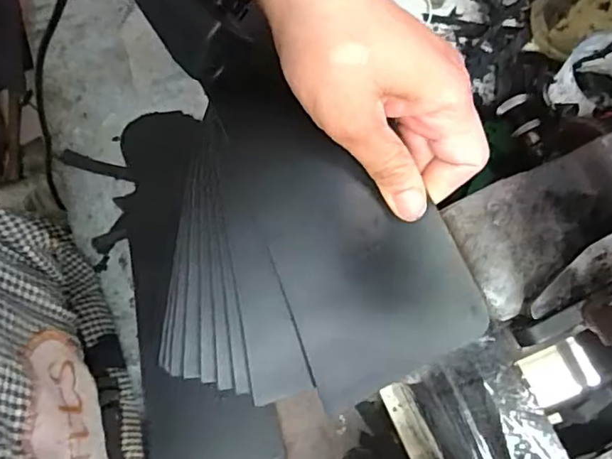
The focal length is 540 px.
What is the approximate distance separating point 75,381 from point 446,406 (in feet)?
0.597

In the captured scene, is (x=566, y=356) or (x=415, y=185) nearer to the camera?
(x=415, y=185)

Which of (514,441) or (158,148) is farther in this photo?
(158,148)

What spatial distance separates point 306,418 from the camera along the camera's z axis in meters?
0.369

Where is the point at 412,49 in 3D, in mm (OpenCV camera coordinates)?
(41, -69, 205)

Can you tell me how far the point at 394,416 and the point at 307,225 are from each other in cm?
17.8

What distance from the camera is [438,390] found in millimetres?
256

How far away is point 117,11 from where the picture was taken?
0.437 meters

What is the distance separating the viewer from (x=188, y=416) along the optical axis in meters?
0.367

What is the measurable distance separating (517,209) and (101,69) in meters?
0.334

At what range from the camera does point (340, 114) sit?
0.211 meters

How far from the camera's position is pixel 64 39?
43.7 cm

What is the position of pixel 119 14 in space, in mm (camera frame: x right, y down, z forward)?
(-147, -170, 437)

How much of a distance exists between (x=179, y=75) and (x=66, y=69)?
88mm

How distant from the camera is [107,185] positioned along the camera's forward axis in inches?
16.13

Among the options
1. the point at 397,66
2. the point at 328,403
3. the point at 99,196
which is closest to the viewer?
the point at 397,66

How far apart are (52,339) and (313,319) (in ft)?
0.428

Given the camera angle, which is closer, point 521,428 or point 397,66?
point 397,66

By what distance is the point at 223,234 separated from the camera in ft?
0.762

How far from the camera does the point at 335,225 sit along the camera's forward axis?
236mm

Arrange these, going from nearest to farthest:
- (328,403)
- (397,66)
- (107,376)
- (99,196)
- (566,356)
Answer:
(397,66), (328,403), (566,356), (107,376), (99,196)

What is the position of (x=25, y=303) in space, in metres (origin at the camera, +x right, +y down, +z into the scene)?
(-0.129, 0.034, 0.258)

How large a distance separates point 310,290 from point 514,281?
0.094 meters
